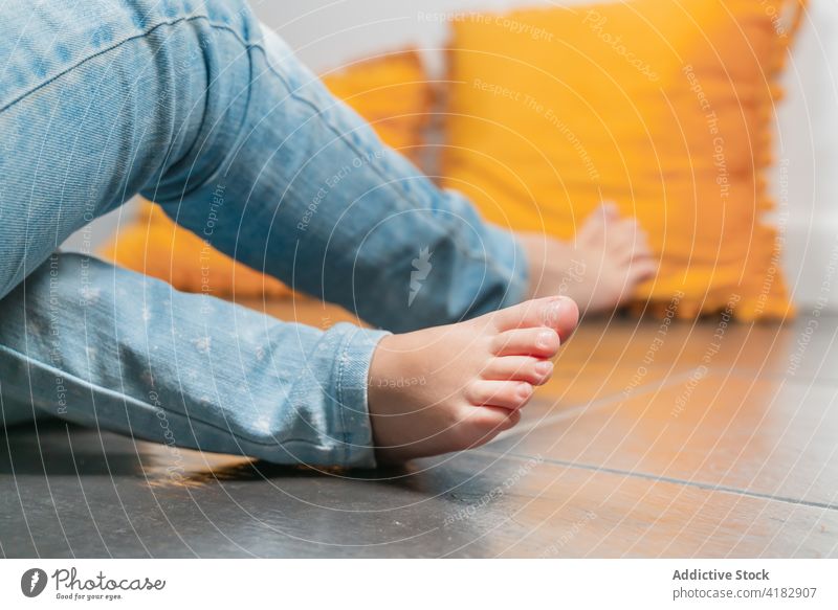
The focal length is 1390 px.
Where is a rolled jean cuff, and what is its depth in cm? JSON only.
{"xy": [355, 396], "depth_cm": 64.0}
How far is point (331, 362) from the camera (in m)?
0.647
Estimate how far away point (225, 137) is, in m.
0.707
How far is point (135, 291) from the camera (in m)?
0.663
